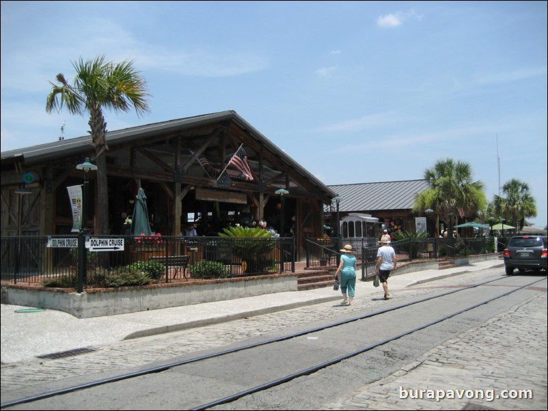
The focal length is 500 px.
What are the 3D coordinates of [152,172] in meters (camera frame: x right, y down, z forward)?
(-4.32, -1.18, 17.70)

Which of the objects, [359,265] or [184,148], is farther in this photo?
[359,265]

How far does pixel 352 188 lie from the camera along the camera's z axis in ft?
161

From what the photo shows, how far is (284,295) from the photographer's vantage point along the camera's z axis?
1588 cm

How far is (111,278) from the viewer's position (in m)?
11.5

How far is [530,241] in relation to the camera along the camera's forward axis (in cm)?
2228

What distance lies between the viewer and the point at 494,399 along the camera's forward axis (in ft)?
19.4

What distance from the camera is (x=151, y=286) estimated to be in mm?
12211

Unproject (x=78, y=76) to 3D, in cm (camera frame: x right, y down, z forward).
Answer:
(-506, -336, 1291)

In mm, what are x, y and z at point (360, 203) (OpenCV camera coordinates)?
(7358, -204, 42344)

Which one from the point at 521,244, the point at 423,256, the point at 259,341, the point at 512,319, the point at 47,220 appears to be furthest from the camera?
the point at 423,256

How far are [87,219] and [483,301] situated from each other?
1219cm

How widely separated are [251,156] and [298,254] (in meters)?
5.64

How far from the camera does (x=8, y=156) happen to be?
13938 millimetres

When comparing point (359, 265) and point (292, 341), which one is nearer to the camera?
point (292, 341)

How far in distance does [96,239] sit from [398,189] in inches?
1422

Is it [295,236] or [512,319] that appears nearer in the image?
[512,319]

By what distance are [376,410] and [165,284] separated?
26.8 ft

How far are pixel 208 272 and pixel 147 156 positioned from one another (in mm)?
5530

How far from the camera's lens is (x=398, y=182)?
46.5 meters

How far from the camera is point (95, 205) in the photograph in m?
15.9

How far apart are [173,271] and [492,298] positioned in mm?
9439

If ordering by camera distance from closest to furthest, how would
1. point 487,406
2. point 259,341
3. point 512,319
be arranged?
point 487,406 < point 259,341 < point 512,319
